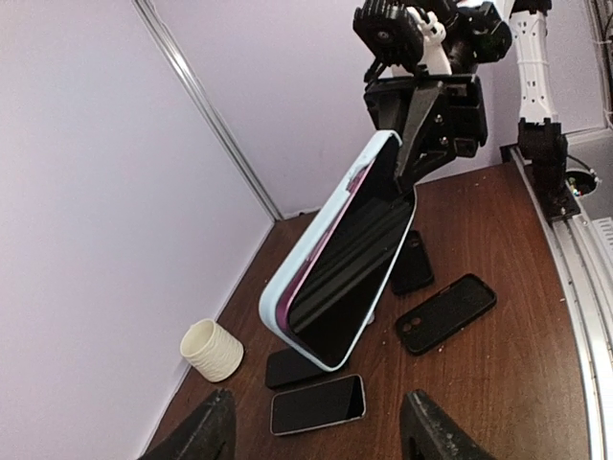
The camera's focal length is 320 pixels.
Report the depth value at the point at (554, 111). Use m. 0.41 m from the camera.
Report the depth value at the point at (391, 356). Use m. 0.44 m from the camera.
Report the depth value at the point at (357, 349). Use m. 0.48 m from the camera.
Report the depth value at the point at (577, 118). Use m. 0.56 m from the camera.
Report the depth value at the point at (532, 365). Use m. 0.31 m from the camera.
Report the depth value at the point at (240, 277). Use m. 0.87 m from the camera.
